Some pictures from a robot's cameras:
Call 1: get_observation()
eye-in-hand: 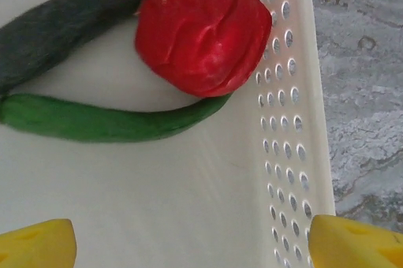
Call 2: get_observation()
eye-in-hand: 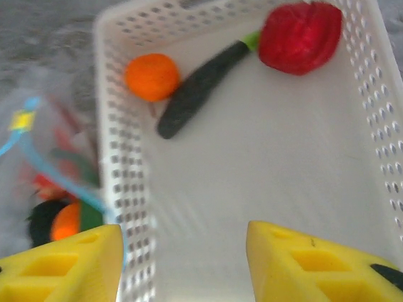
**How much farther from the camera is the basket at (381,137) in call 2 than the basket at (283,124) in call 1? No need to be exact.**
65 mm.

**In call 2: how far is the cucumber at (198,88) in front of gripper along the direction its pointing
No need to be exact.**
227 mm.

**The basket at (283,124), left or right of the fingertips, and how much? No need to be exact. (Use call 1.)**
52 mm right.

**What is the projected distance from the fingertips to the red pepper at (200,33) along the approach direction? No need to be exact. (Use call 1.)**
82 mm.

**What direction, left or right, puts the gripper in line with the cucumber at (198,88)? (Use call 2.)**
Right.

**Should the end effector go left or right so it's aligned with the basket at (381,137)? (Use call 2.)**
Right.

